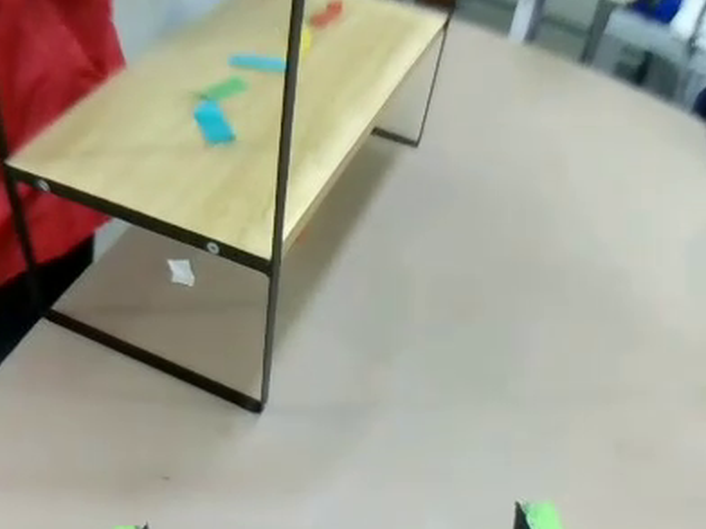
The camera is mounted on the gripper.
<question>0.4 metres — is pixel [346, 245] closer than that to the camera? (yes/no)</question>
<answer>no</answer>
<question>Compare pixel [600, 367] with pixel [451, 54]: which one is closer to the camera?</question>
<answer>pixel [600, 367]</answer>
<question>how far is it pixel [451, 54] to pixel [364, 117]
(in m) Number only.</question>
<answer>0.524</answer>
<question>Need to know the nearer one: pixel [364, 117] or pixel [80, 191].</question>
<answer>pixel [80, 191]</answer>
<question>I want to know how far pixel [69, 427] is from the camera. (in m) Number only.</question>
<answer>0.436</answer>
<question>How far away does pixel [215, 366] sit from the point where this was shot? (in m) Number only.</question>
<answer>0.495</answer>
